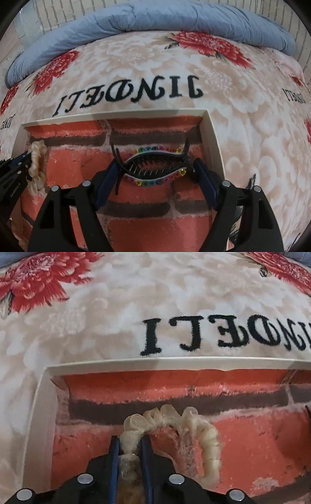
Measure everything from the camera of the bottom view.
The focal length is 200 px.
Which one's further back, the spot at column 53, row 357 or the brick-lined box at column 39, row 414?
spot at column 53, row 357
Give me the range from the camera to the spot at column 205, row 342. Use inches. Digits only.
7.3
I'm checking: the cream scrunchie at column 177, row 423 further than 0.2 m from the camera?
no
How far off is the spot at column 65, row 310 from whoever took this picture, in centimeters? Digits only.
21.0
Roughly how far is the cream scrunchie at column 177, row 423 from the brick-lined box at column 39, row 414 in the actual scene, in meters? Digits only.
0.091
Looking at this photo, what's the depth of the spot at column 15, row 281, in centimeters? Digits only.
26.3
